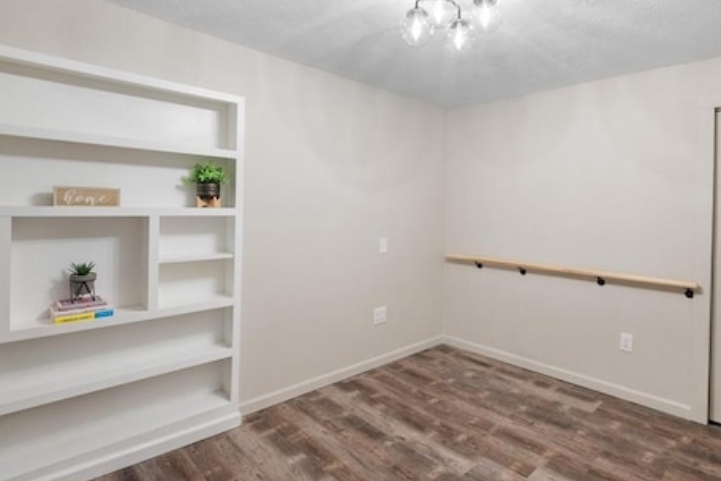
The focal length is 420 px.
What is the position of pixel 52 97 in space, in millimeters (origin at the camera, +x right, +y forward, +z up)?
(-1438, 2147, 691)

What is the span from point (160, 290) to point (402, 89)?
228 cm

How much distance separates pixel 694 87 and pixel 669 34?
1.99ft

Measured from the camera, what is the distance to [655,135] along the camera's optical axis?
2579 mm

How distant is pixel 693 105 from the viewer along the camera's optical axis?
2.39m

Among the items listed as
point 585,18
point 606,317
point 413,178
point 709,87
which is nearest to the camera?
point 585,18

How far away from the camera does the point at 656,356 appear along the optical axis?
8.75 feet

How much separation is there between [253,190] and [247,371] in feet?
3.80

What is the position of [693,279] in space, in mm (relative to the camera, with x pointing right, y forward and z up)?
(2162, 2463, -254)

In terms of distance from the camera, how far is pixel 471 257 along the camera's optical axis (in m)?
3.78

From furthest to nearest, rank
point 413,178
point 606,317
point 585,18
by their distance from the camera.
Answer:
1. point 413,178
2. point 606,317
3. point 585,18

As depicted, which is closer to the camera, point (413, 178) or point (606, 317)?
point (606, 317)

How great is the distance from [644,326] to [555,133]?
157 centimetres

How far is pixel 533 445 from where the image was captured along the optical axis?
2.35m

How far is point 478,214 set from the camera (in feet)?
12.3

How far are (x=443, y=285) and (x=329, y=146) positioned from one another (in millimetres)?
1827

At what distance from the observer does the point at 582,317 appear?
3.05 metres

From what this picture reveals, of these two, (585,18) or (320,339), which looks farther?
(320,339)

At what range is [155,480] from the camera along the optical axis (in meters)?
2.26

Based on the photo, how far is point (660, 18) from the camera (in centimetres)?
186

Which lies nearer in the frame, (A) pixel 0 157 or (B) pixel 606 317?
(A) pixel 0 157

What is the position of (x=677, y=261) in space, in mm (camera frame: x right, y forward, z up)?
(2115, 2534, -145)

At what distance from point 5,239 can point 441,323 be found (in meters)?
3.24
